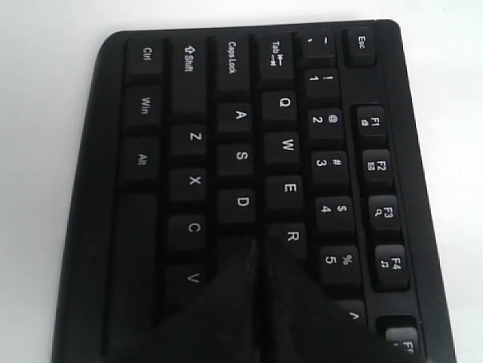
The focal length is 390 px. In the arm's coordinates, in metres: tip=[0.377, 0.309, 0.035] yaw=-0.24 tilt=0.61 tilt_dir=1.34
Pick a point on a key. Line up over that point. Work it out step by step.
Key: at (189, 50)
Spot straight below the gripper: (258, 285)
Error right in the image ≈ -0.031 m
Error up in the image ≈ 0.098 m
Image right, in the arm's axes = (cos(yaw), sin(yaw)) = (cos(-0.24), sin(-0.24)) = (0.971, -0.238)
Image up, in the arm's axes = (-sin(yaw), cos(yaw)) = (0.238, 0.971)
Move = error right * image right + error up * image up = -0.031 * (0.971, -0.238) + 0.098 * (0.238, 0.971) = (-0.007, 0.103) m
Goal = tip + move = (0.377, 0.309) + (-0.007, 0.103) = (0.370, 0.412) m
Length of the move = sqrt((-0.007)^2 + 0.103^2) = 0.103 m
Lined up before the move (within 0.02 m)? 0.103 >= 0.02, so no
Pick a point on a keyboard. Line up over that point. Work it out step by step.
Keyboard: at (228, 138)
Spot straight below the gripper: (258, 285)
Error right in the image ≈ -0.013 m
Error up in the image ≈ 0.058 m
Image right, in the arm's axes = (cos(yaw), sin(yaw)) = (cos(-0.24), sin(-0.24)) = (0.971, -0.238)
Image up, in the arm's axes = (-sin(yaw), cos(yaw)) = (0.238, 0.971)
Move = error right * image right + error up * image up = -0.013 * (0.971, -0.238) + 0.058 * (0.238, 0.971) = (0.001, 0.059) m
Goal = tip + move = (0.377, 0.309) + (0.001, 0.059) = (0.378, 0.368) m
Length of the move = sqrt(0.001^2 + 0.059^2) = 0.059 m
Lined up before the move (within 0.02 m)? 0.059 >= 0.02, so no
